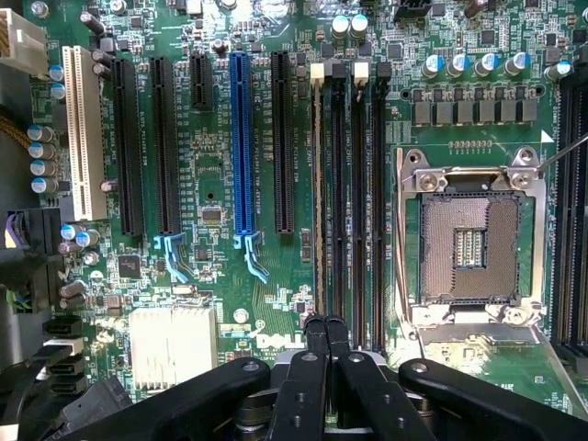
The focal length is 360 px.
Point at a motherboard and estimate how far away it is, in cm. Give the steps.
Pixel: (255, 165)
Edges: (55, 209), (558, 209)
Apparent size = 558 - 55 = 503 px
True size ≈ 26.7 cm
Distance from the camera = focal length × true size / apparent size = 360 × 26.7 / 503 = 19.1 cm
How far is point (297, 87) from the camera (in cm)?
18.6
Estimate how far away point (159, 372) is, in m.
0.195
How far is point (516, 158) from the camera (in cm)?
18.2
